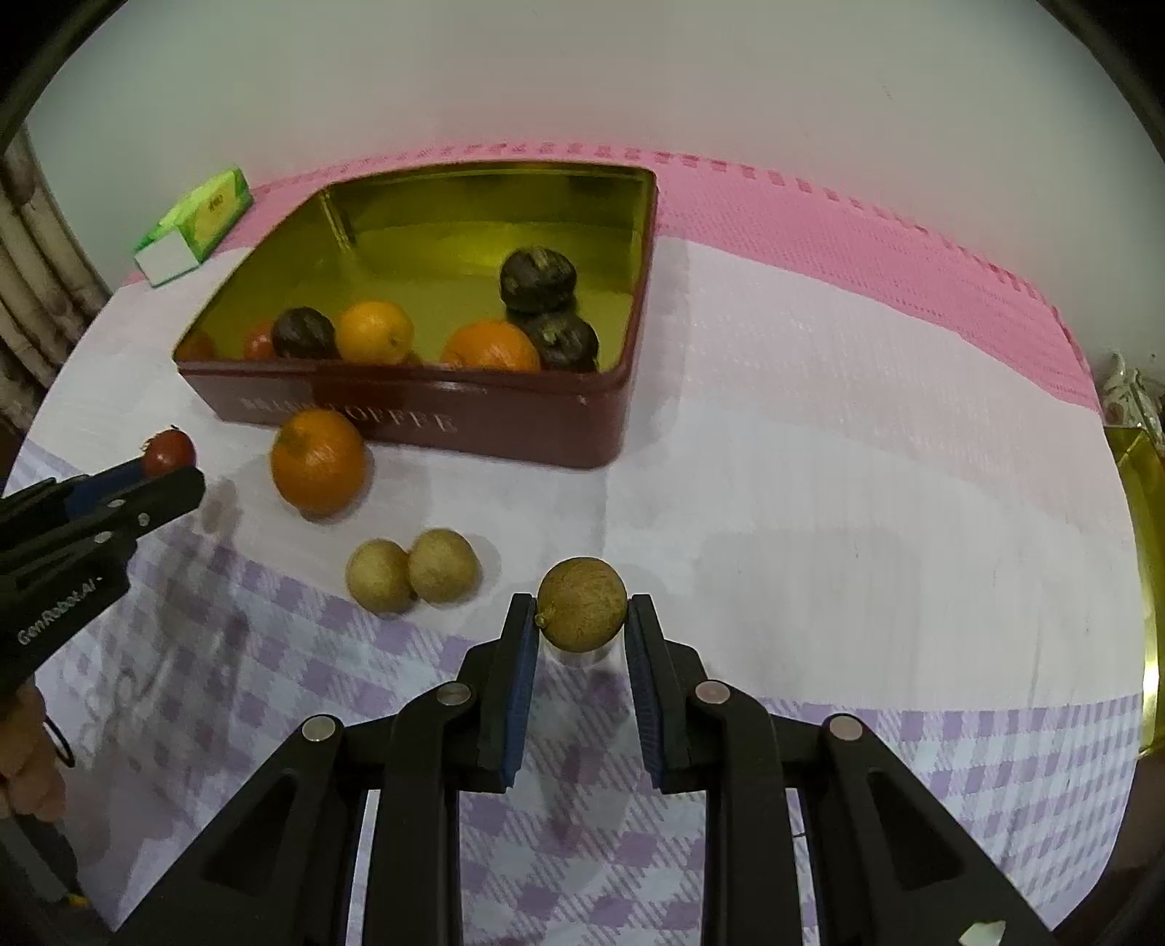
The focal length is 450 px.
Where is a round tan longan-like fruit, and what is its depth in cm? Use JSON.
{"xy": [583, 602], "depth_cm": 11.2}
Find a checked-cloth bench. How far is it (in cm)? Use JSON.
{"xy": [838, 510], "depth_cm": 16.5}
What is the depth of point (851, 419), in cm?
18.4
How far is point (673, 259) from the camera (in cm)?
23.2
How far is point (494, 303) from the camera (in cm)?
21.9
